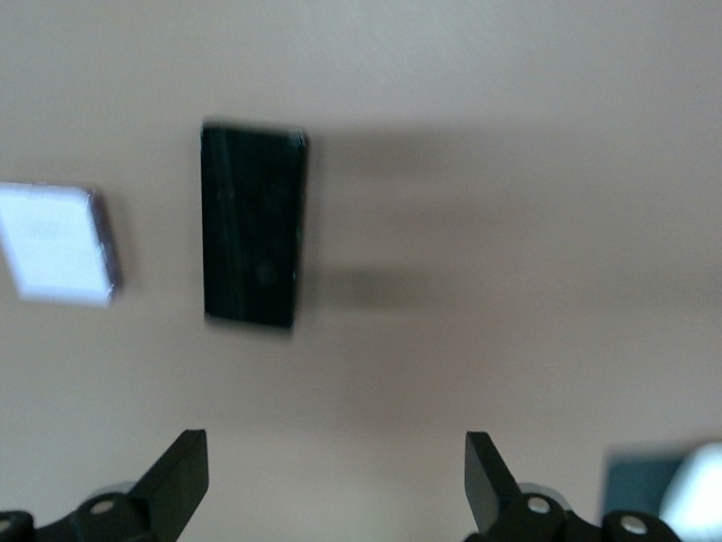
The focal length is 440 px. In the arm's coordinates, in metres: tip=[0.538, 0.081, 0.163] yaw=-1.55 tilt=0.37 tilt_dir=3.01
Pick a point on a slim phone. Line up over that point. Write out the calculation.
Slim phone: pixel (254, 226)
Where the gripper would land: (363, 251)
Offset right in the picture ≈ -0.077 m
Offset up in the picture ≈ 0.025 m
Picture right, in the arm's axes = (cos(yaw), sin(yaw)) = (cos(-1.55), sin(-1.55)) = (0.021, -1.000)
Picture up, in the arm's axes = (-sin(yaw), cos(yaw)) = (1.000, 0.021)
Move = offset right × picture right + offset up × picture up = -0.077 × (0.021, -1.000) + 0.025 × (1.000, 0.021) = (0.023, 0.078) m
Goal = tip + move = (0.538, 0.081) + (0.023, 0.078) = (0.561, 0.159) m
Length of the move = √(0.023² + 0.078²) = 0.081 m
Lined up already (within 0.02 m)? 0.081 ≥ 0.02, so no
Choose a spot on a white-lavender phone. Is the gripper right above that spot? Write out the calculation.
White-lavender phone: pixel (56, 242)
Where the gripper would land: (363, 251)
Offset right in the picture ≈ -0.229 m
Offset up in the picture ≈ 0.013 m
Picture right, in the arm's axes = (cos(yaw), sin(yaw)) = (cos(-1.55), sin(-1.55)) = (0.021, -1.000)
Picture up, in the arm's axes = (-sin(yaw), cos(yaw)) = (1.000, 0.021)
Move = offset right × picture right + offset up × picture up = -0.229 × (0.021, -1.000) + 0.013 × (1.000, 0.021) = (0.008, 0.229) m
Goal = tip + move = (0.538, 0.081) + (0.008, 0.229) = (0.546, 0.310) m
Length of the move = √(0.008² + 0.229²) = 0.229 m
Lined up (within 0.02 m)? 0.229 ≥ 0.02, so no
